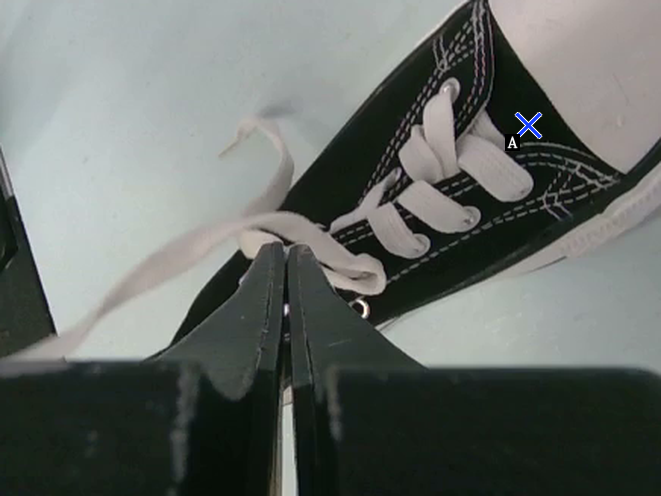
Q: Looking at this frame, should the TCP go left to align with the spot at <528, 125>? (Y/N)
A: N
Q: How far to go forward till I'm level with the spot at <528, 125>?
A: 1.4 inches
